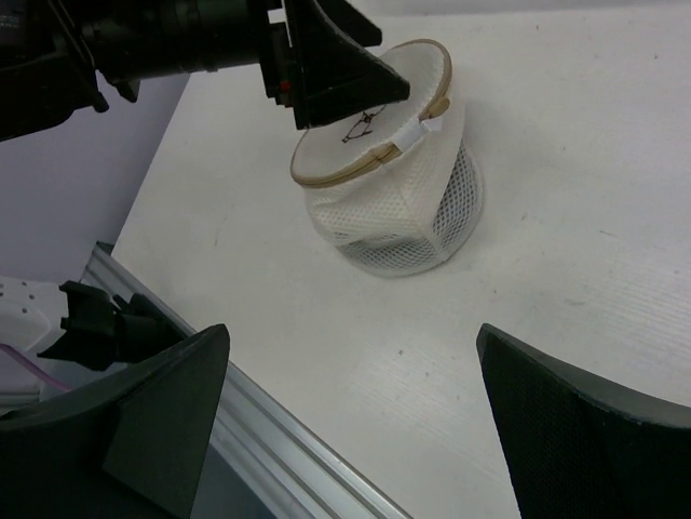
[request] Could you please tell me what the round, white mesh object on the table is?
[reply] It is a mesh laundry bag.
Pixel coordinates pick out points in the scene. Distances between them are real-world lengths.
[request] Kindly provide the distance between point (401, 293) and point (66, 38).
[reply] 31.0 cm.
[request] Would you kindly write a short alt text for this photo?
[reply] A white mesh laundry bag sits on a white table beneath a black robotic gripper.
[request] Give me the range from the camera to point (411, 477).
[reply] 35.8 cm.
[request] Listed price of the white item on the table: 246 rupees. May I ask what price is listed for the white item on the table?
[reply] 246 rupees.
[request] What distance separates point (604, 486) from the laundry bag at (394, 205)?
[reply] 26.9 cm.
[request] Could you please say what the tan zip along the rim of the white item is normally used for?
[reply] Opening and closing it.
[request] Between point (66, 38) and the laundry bag at (394, 205), which is further from where the shot was taken?
[reply] The laundry bag at (394, 205).
